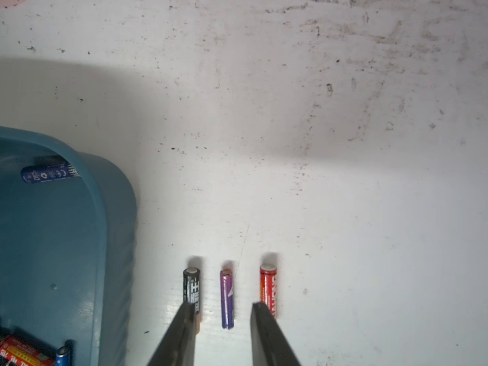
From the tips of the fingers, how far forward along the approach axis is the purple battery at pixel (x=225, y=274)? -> 7.0 cm
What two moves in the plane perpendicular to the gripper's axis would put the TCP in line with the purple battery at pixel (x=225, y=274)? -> Right by 0.4 cm, down by 5.2 cm
